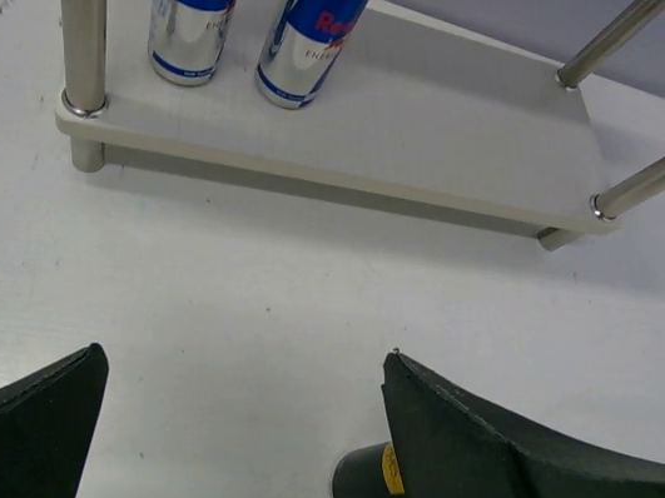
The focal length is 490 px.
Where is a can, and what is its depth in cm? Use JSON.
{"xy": [309, 30], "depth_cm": 32.9}
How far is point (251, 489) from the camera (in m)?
0.339
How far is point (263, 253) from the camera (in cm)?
40.9
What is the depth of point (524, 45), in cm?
62.4
